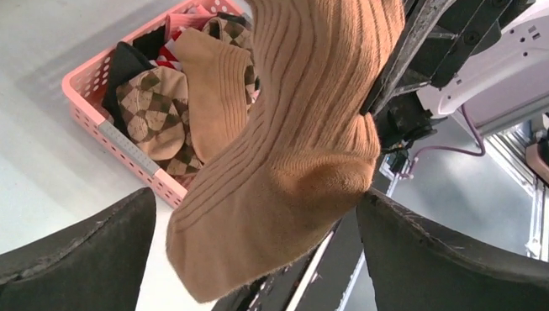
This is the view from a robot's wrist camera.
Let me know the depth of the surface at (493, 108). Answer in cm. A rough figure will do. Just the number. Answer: 89
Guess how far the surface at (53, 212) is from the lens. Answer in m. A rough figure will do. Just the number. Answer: 0.40
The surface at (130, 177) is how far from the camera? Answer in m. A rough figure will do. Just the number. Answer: 0.46
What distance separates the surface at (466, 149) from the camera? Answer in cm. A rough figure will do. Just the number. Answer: 87
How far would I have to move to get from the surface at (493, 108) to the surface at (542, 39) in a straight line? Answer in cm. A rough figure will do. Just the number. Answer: 49
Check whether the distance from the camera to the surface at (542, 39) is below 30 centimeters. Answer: no
